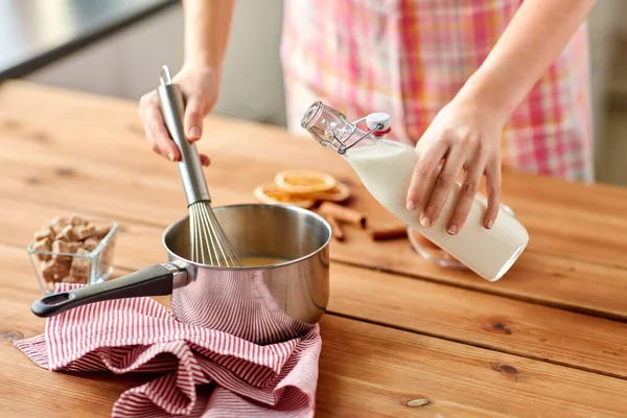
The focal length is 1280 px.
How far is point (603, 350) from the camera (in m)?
1.233
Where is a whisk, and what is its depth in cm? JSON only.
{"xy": [194, 185], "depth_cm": 128.1}
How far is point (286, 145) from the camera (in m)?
1.727
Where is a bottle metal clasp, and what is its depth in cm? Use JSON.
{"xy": [372, 125], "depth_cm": 118.7}
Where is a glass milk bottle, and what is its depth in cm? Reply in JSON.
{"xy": [395, 183], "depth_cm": 122.9}
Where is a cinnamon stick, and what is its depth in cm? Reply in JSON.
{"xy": [343, 213], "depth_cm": 148.4}
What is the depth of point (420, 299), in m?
1.319
